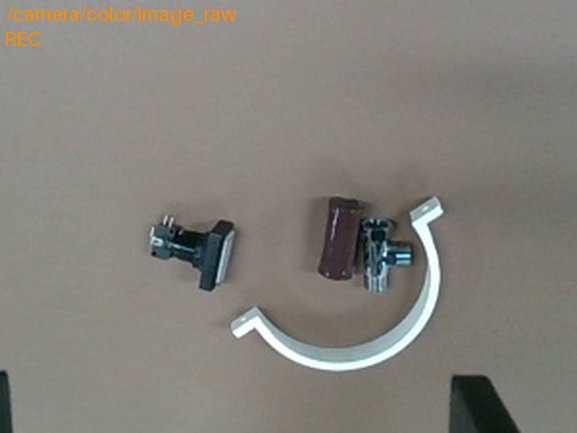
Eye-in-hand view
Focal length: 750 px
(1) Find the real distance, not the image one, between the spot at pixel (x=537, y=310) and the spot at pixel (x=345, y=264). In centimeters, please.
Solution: 17.2
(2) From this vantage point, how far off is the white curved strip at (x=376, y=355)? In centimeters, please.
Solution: 63.5
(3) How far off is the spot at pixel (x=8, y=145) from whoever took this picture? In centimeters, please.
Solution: 59.7
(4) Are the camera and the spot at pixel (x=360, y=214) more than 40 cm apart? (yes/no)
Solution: yes
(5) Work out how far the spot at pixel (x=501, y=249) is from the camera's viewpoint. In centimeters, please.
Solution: 62.3
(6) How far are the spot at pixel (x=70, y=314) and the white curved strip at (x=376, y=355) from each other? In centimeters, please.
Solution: 26.1
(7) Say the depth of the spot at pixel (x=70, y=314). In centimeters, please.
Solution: 64.6
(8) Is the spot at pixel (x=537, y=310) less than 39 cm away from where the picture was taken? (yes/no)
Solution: no
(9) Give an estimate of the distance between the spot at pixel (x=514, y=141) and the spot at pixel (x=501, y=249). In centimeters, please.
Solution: 9.2
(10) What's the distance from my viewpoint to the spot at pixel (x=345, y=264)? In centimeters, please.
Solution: 60.7
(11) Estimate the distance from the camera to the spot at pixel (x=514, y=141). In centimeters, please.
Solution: 59.3
